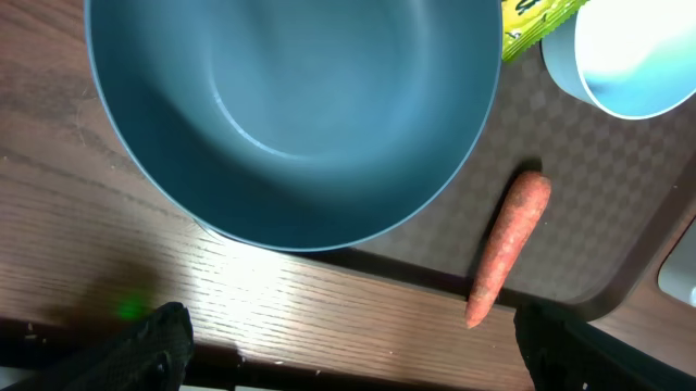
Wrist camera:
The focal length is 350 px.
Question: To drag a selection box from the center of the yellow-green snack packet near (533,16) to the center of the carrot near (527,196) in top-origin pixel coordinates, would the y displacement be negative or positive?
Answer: positive

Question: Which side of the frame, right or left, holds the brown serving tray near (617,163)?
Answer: right

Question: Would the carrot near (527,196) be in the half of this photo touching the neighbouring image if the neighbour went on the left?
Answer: no

